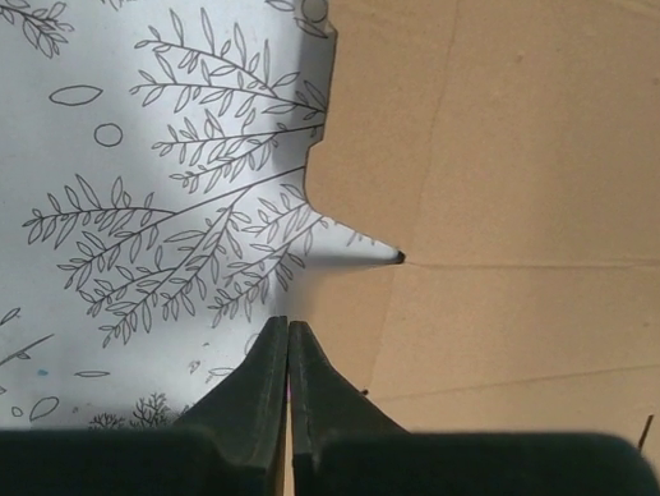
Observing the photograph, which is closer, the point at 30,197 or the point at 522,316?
the point at 30,197

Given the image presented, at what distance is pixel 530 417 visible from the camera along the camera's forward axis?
0.770ft

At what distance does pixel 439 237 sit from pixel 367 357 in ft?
0.15

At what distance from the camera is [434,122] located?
0.17 metres

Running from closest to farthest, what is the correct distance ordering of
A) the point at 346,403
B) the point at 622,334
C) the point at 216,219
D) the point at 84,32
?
1. the point at 346,403
2. the point at 84,32
3. the point at 216,219
4. the point at 622,334

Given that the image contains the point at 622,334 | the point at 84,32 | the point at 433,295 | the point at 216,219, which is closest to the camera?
the point at 84,32

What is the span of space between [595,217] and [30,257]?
0.20m

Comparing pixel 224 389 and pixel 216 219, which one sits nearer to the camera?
pixel 224 389

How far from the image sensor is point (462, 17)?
163mm

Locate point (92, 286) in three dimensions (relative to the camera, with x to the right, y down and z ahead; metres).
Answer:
(-0.061, 0.010, 0.138)

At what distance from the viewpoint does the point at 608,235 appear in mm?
223

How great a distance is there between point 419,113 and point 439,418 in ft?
0.38

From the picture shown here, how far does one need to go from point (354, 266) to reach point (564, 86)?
0.10m

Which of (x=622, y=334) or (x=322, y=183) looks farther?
(x=622, y=334)

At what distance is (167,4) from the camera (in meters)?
0.13

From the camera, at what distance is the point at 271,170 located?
0.15m

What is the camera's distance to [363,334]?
0.18 m

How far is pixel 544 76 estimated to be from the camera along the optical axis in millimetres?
184

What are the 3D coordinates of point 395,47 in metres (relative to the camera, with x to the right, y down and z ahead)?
(0.018, -0.056, 0.156)

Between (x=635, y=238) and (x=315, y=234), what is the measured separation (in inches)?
5.75

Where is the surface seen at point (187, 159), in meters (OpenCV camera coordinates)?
(-0.037, -0.023, 0.140)

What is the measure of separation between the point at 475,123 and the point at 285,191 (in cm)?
6.7

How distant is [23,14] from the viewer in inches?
4.50
